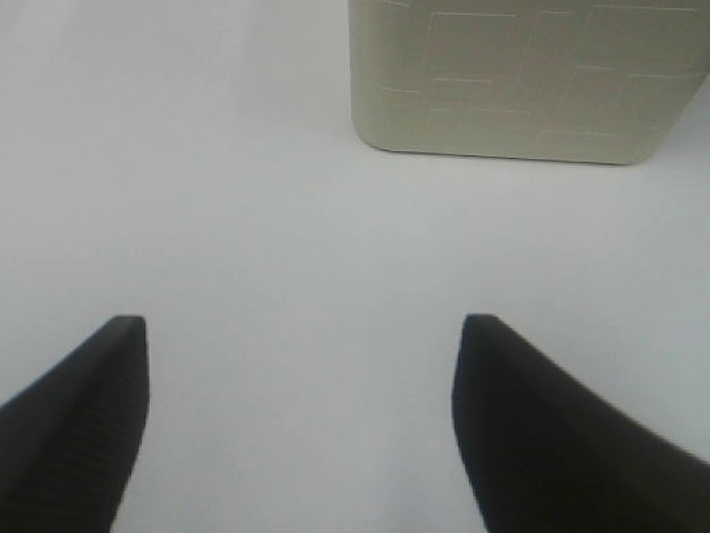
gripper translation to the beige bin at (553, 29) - 145 mm to the right; 24 mm up; 273 mm forward
